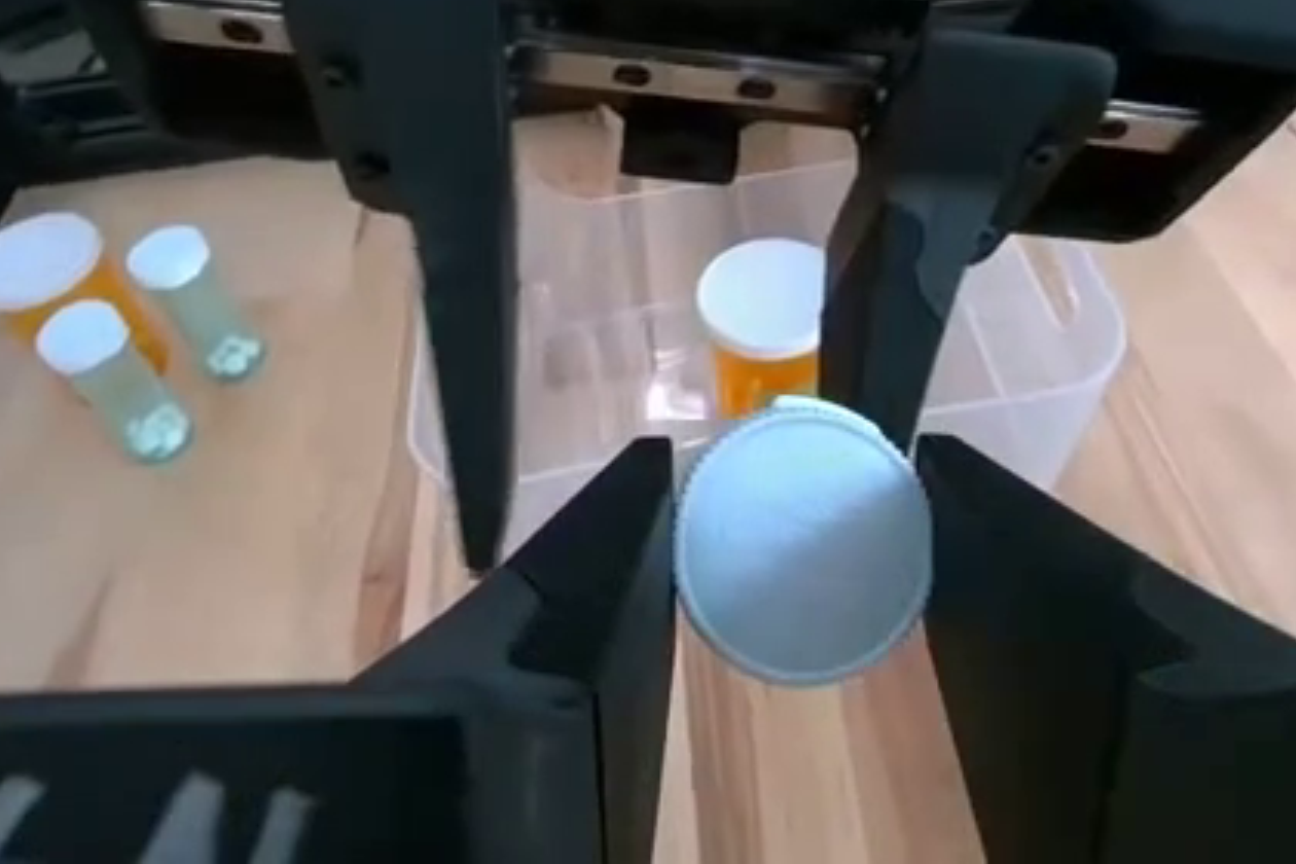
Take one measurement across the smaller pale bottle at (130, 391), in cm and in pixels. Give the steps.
Physical size ≈ 6.4 cm
Opposite edges: (60, 312), (181, 448)
Size in pixels = √((181 - 60)² + (448 - 312)²) = 182 px
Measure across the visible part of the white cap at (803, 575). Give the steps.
Physical size ≈ 2.6 cm
Opposite edges: (803, 399), (803, 683)
Size in pixels = 683 - 399 = 284 px
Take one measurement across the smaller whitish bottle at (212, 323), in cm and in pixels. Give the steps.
Physical size ≈ 6.4 cm
Opposite edges: (151, 232), (245, 373)
Size in pixels = √((245 - 151)² + (373 - 232)²) = 169 px
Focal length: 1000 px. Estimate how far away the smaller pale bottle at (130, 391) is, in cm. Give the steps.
Depth = focal length × physical size / size in pixels = 1000 × 6.4 / 182 = 35.2 cm
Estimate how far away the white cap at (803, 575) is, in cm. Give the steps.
Depth = focal length × physical size / size in pixels = 1000 × 2.6 / 284 = 9.2 cm
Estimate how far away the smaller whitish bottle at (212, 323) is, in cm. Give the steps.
Depth = focal length × physical size / size in pixels = 1000 × 6.4 / 169 = 37.9 cm
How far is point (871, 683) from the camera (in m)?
0.284
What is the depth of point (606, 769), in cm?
6.4
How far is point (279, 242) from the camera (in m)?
0.443
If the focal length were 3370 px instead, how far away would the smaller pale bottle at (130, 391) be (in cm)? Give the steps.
Depth = focal length × physical size / size in pixels = 3370 × 6.4 / 182 = 118.5 cm
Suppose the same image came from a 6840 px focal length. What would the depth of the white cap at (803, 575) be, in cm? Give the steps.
Depth = focal length × physical size / size in pixels = 6840 × 2.6 / 284 = 62.6 cm
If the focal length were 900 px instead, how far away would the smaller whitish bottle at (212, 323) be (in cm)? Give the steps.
Depth = focal length × physical size / size in pixels = 900 × 6.4 / 169 = 34.1 cm
